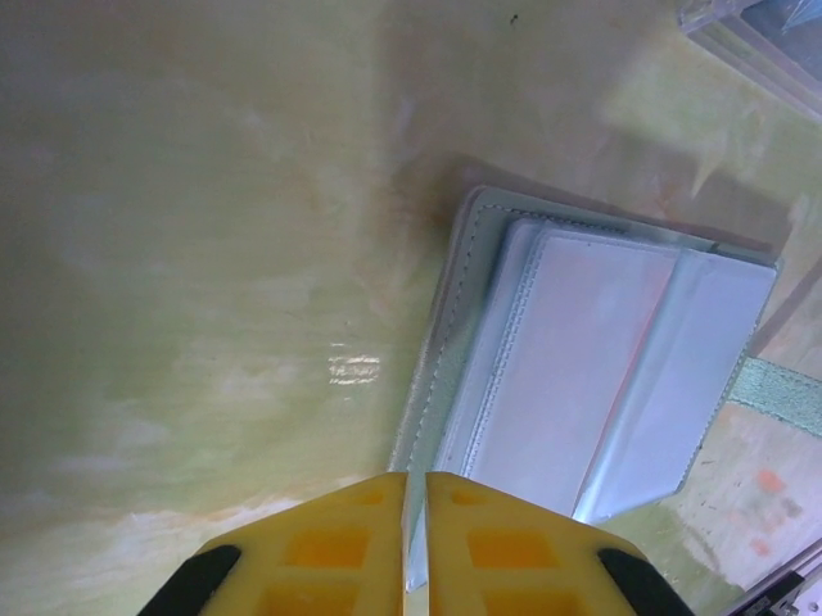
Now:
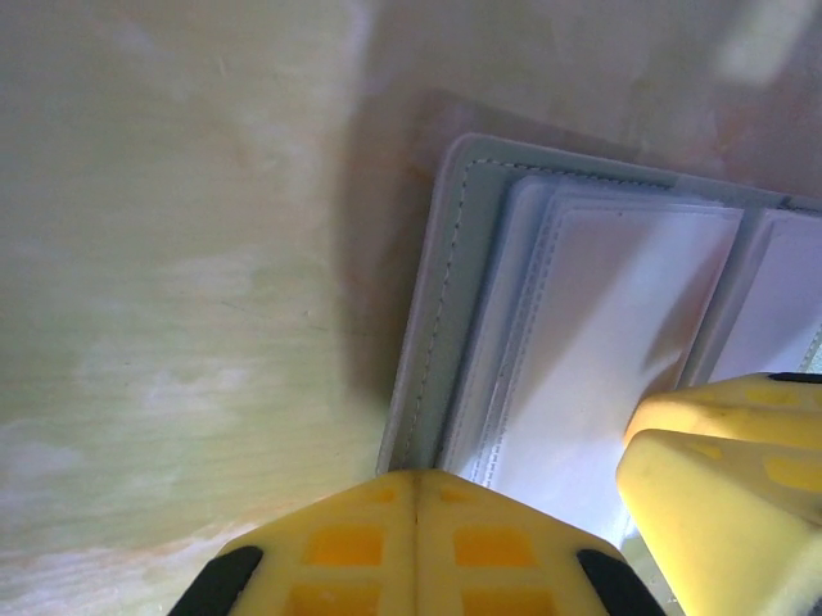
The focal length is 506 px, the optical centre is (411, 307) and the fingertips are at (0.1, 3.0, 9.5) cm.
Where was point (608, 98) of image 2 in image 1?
[580, 163]
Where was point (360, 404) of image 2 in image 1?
[380, 398]
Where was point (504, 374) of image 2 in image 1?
[495, 371]
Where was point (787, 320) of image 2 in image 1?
[715, 342]
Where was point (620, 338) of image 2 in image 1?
[587, 345]
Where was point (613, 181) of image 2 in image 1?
[582, 225]
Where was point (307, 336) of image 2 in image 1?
[345, 342]
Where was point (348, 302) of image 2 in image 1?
[378, 315]
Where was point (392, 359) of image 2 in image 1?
[408, 361]
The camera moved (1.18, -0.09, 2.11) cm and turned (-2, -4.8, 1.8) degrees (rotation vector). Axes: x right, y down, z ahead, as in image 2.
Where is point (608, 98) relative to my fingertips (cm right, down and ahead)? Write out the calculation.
Match in image 1: (580, 163)
Lens distortion: small
With the camera's turn undone = (580, 163) rotated by (2, 4.8, -1.8) degrees = (626, 133)
Parallax in y = 133 - 98 = 35 px
Pixels from centre = 133 - 307 = -174 px
Depth = (focal length * move down - pixels from centre * move ahead) / parallax = (506 * (-0.09) - (-174) * 2.11) / 35 = (-45.54 - (-367.14)) / 35 = 321.6 / 35 = 9.2 cm
Right of the camera = (x - centre x) * depth / focal length = (608 - 411) * 9.2 / 506 = 3.6 cm
Down from the camera = (y - centre y) * depth / focal length = (98 - 307) * 9.2 / 506 = -3.8 cm
Offset = (right, down, depth) - fingertips = (3.6, -3.8, 9.2) - (0.1, 3.0, 9.5) = (3.5, -6.8, -0.3) cm
Between the fingers? no
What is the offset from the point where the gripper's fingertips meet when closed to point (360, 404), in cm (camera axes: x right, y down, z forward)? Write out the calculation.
Match in image 1: (380, 398)
Lens distortion: small
With the camera's turn undone = (380, 398) rotated by (2, 4.8, -1.8) degrees = (425, 380)
Parallax in x = 425 - 360 = 65 px
Pixels from centre = 425 - 411 = 14 px
Depth = (focal length * move right - pixels from centre * move ahead) / parallax = (506 * 1.18 - 14 * 2.11) / 65 = (597.08 - 29.54) / 65 = 567.54 / 65 = 8.7 cm
Right of the camera = (x - centre x) * depth / focal length = (360 - 411) * 8.7 / 506 = -0.9 cm
Down from the camera = (y - centre y) * depth / focal length = (404 - 307) * 8.7 / 506 = 1.7 cm
Offset = (right, down, depth) - fingertips = (-0.9, 1.7, 8.7) - (0.1, 3.0, 9.5) = (-1.0, -1.3, -0.8) cm
Between the fingers? maybe
